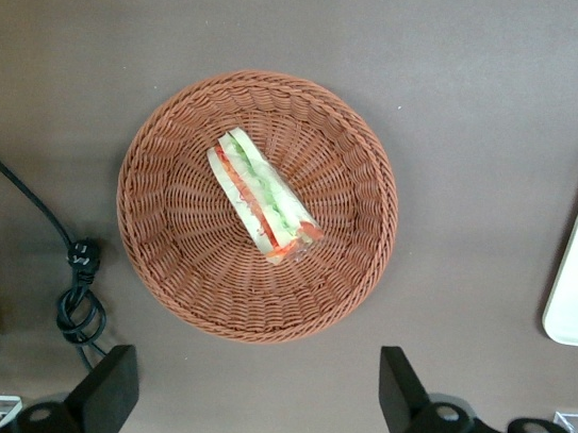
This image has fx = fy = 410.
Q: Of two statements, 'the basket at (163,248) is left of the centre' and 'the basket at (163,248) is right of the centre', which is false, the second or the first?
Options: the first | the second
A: the second
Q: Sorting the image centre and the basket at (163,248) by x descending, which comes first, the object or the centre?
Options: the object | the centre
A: the centre
